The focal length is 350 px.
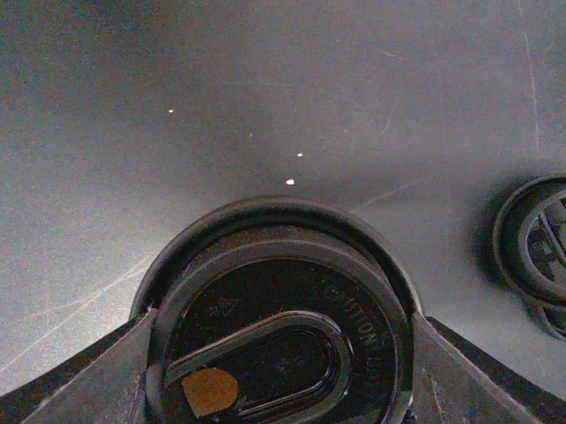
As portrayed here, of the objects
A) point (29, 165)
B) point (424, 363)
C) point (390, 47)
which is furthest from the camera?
point (390, 47)

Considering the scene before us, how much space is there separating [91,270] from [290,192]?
124mm

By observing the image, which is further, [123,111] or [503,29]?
[503,29]

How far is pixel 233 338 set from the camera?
0.290 ft

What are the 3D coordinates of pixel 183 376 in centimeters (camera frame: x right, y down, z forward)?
(-2.5, 4.1, 8.6)

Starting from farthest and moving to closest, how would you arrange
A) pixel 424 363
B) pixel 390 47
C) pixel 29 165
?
pixel 390 47, pixel 29 165, pixel 424 363

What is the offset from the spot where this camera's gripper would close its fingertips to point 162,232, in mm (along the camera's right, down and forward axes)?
(-71, -23, 106)

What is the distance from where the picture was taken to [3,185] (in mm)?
186

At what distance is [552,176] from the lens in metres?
0.226

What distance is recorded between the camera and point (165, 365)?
3.38 inches

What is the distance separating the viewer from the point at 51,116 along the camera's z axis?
0.188 meters

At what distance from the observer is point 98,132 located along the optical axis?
192mm

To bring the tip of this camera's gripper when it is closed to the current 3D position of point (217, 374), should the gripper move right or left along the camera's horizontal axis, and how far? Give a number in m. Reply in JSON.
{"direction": "left", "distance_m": 0.018}

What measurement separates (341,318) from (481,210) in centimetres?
19.0

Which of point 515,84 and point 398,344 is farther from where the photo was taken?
point 515,84

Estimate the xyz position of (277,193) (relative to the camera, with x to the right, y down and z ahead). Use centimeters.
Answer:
(-0.4, -1.3, 21.1)

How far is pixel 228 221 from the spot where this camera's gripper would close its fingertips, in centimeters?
3.5

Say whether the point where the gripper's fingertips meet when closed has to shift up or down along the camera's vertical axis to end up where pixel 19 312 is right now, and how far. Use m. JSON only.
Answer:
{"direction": "down", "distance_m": 0.022}

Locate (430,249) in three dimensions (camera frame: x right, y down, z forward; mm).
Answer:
(98, 23, 231)

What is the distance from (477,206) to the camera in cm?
23.5

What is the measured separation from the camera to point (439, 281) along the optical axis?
0.234 metres

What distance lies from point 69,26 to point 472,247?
0.919 ft

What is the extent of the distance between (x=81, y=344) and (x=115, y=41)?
173 mm

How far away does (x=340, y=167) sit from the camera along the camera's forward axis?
217 millimetres

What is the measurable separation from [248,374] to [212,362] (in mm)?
10

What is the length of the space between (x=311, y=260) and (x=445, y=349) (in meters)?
0.035
